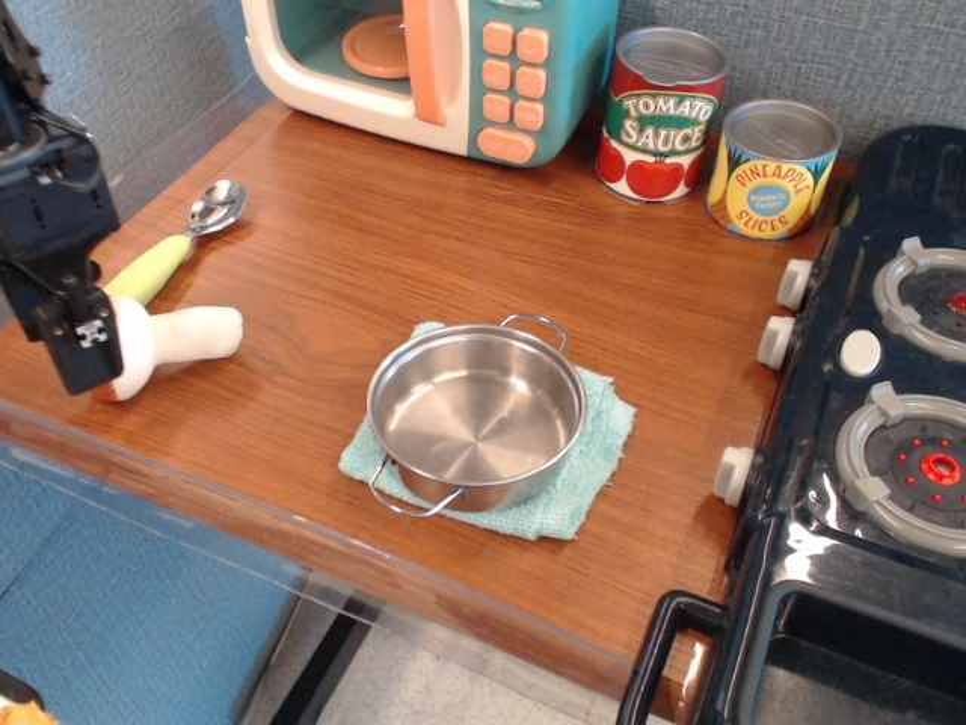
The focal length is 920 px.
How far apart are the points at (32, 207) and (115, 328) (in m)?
0.059
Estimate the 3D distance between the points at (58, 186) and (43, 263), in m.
0.033
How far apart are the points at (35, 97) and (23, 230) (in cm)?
5.4
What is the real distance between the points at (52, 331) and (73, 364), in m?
0.027
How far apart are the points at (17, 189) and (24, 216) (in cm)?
1.2
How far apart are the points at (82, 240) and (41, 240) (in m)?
0.016
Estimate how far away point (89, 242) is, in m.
0.396
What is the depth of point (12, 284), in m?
0.432
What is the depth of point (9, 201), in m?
0.374
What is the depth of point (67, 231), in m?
0.395
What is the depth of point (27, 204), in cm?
37.9
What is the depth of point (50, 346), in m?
0.387
